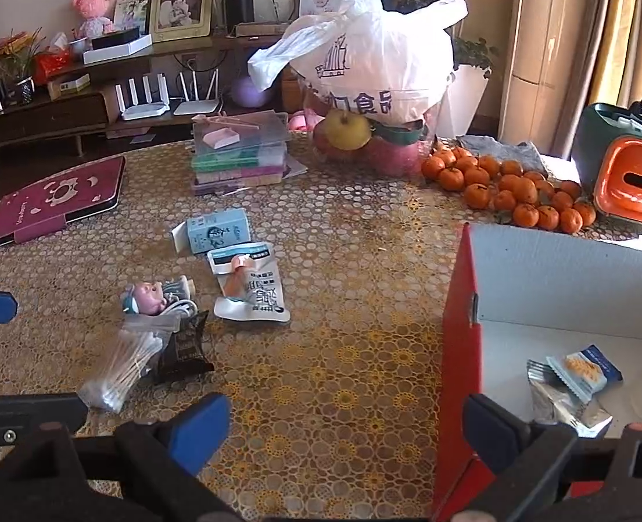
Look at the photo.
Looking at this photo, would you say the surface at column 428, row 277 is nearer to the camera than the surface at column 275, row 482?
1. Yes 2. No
2
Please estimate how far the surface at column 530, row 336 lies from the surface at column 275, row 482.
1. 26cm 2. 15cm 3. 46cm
1
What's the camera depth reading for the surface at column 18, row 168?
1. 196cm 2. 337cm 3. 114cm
1
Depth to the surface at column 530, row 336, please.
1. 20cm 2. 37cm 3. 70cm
2
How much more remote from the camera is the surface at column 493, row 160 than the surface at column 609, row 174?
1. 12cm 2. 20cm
1
